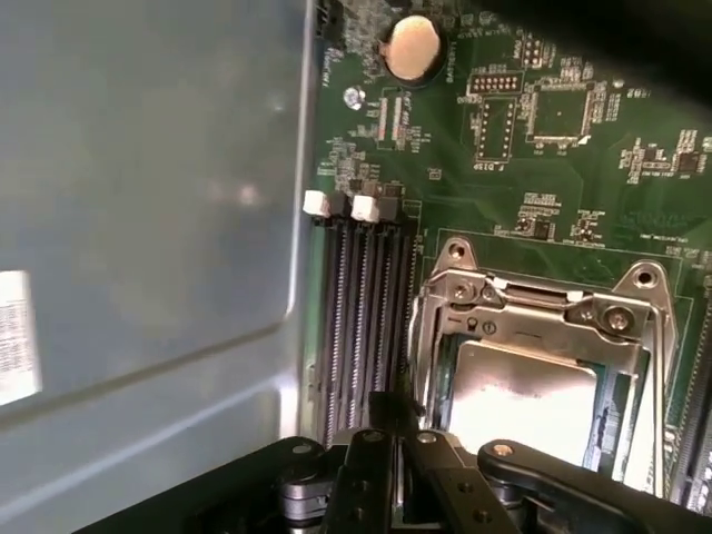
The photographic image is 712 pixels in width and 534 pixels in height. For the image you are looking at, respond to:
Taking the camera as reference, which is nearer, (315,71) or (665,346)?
(665,346)

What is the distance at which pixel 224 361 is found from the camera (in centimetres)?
15.5

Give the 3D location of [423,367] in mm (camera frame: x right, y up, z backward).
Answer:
(24, -35, -160)

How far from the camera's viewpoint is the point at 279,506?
103mm

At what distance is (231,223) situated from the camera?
147 millimetres

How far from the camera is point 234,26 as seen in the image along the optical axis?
135 mm

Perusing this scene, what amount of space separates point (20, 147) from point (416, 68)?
114 mm

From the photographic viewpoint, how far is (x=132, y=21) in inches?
4.24

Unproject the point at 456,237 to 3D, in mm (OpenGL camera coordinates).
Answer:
(34, 12, -151)

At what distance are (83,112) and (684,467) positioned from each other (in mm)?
185

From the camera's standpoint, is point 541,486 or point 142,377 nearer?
point 541,486

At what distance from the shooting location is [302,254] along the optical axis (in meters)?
0.179

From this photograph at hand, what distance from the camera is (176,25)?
11.8 cm

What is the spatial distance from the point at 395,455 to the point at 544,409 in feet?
0.180

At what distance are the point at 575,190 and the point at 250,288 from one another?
0.369 feet

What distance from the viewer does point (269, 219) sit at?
16.3cm

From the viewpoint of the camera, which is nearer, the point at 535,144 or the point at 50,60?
the point at 50,60
